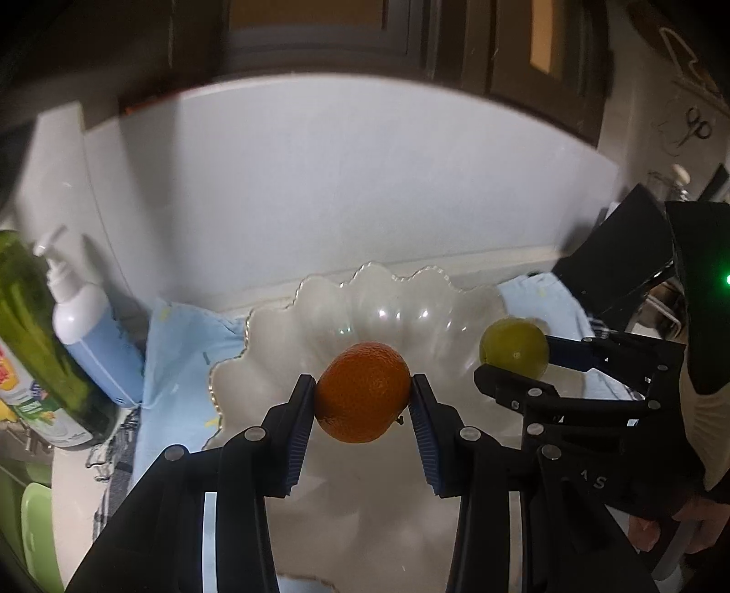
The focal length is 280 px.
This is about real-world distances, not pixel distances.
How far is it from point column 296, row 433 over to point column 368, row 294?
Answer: 0.203 metres
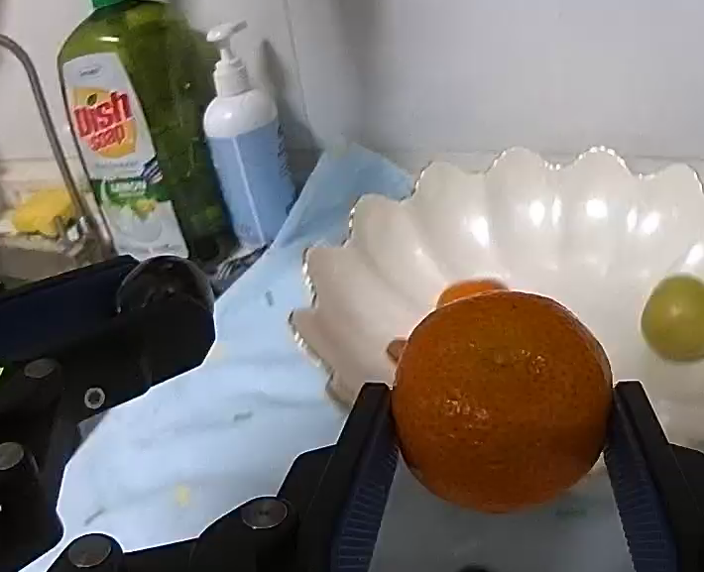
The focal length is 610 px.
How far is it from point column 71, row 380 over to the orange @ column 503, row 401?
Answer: 0.089 metres
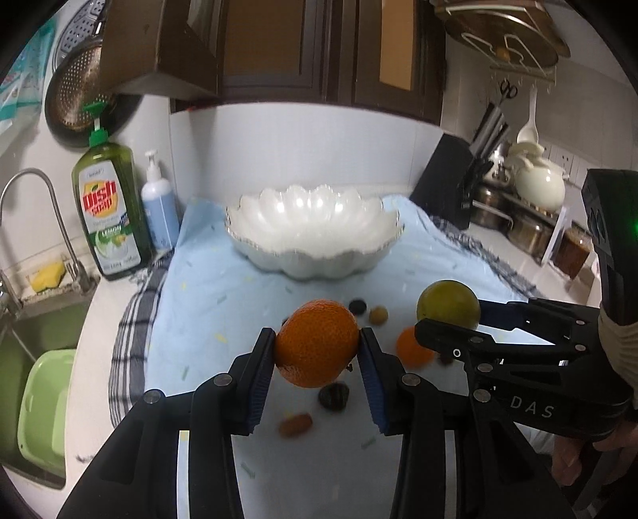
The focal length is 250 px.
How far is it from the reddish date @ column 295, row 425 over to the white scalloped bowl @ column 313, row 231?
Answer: 0.353 metres
